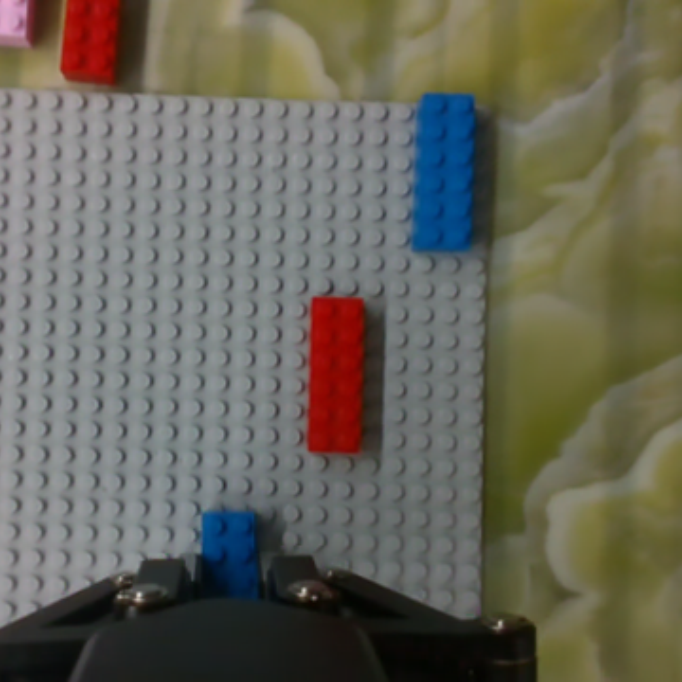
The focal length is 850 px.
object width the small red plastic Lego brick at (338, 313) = 1.6 cm
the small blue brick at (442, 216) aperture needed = 1.7 cm
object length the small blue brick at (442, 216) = 4.7 cm
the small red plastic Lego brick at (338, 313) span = 4.6 cm
